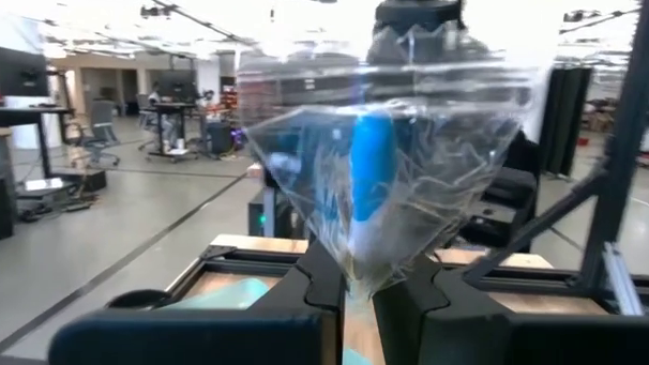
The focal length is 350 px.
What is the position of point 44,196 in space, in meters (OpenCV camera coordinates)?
(-2.874, 0.144, 3.518)

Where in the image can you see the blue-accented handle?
(371, 165)

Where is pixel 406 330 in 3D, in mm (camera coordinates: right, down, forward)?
(16, 28, 65)

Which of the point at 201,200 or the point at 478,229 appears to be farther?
the point at 201,200

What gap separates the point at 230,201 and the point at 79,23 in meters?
3.306

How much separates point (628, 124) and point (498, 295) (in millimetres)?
348

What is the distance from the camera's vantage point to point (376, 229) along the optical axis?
0.246 ft

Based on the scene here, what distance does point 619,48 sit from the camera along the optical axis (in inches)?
170.43

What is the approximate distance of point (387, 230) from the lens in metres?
0.075

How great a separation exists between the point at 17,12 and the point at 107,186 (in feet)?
7.189

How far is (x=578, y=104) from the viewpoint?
449.8cm

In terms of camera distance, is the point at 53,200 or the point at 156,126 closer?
the point at 53,200

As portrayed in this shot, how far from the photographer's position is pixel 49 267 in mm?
2420

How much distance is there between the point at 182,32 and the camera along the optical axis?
501.8cm

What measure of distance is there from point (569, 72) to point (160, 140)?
5.972m

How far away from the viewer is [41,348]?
165.1 cm

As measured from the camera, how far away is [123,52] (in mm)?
5015

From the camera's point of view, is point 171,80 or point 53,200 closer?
point 53,200
